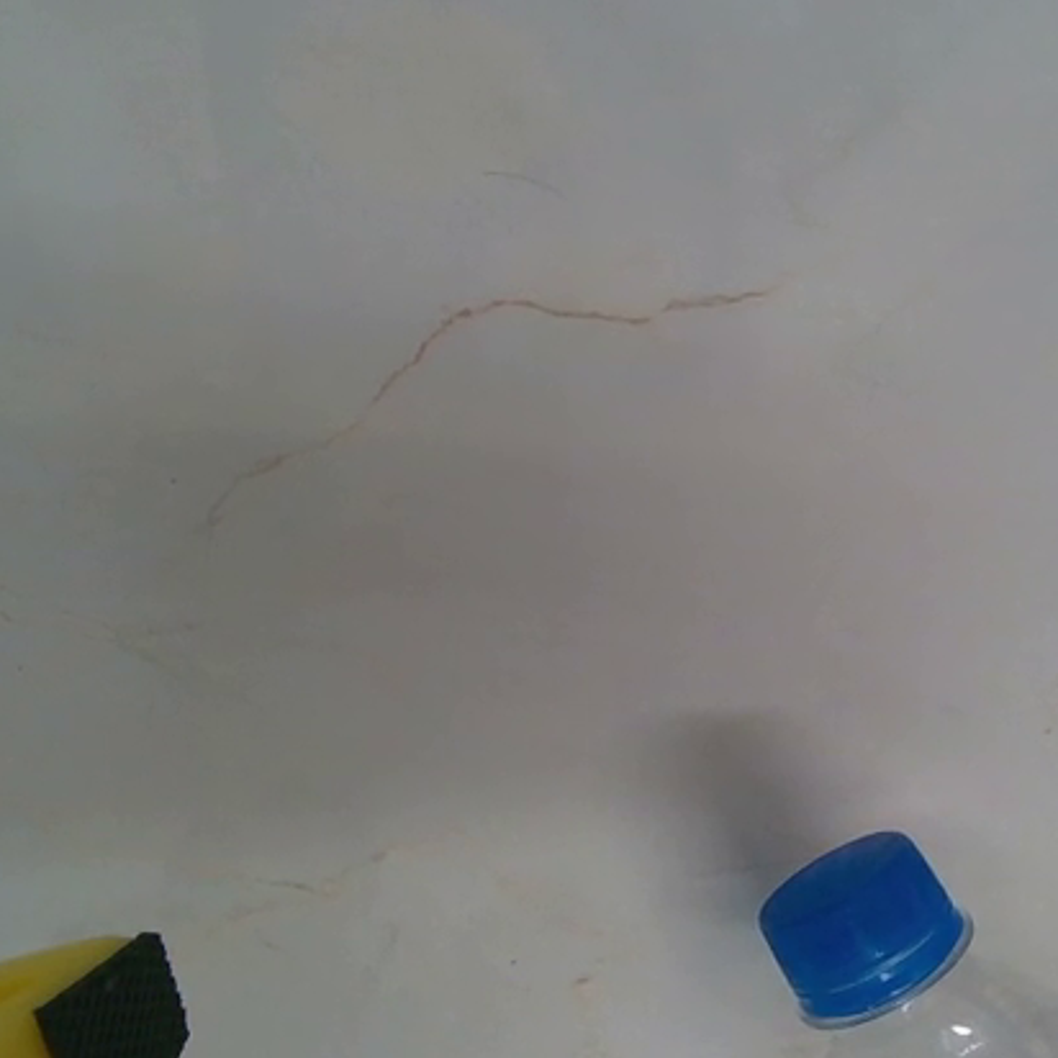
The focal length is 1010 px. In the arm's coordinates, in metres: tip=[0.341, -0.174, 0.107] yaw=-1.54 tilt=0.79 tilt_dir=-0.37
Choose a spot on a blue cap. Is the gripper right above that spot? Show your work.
Blue cap: pixel (864, 925)
Going straight down, the gripper lands at: (482, 940)
Offset right in the image ≈ 0.051 m
Offset up in the image ≈ 0.002 m
Image right, in the arm's axes = (cos(yaw), sin(yaw)) = (cos(-1.54), sin(-1.54)) = (0.031, -1.000)
Image up, in the arm's axes = (-sin(yaw), cos(yaw)) = (1.000, 0.031)
Move = offset right × image right + offset up × image up = 0.051 × (0.031, -1.000) + 0.002 × (1.000, 0.031) = (0.004, -0.051) m
Goal = tip + move = (0.341, -0.174) + (0.004, -0.051) = (0.345, -0.225) m
Distance to move = √(0.004² + (-0.051)²) = 0.051 m
Lined up (within 0.02 m)? 0.051 ≥ 0.02, so no
